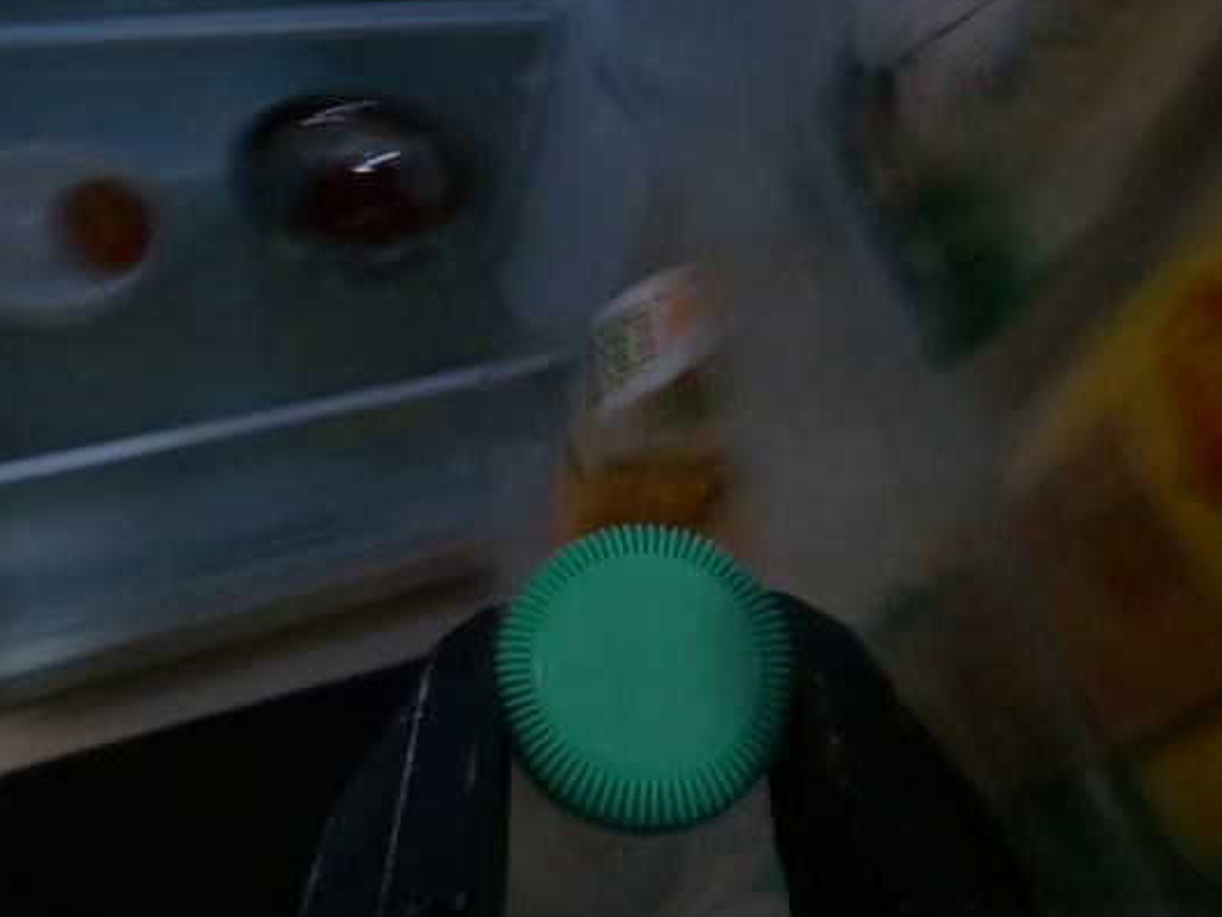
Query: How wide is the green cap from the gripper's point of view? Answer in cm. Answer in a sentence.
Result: A gripper closing on the green cap needs an opening of about 2.8cm.
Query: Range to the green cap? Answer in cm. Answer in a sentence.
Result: The range from the camera to the green cap is 9.0cm.
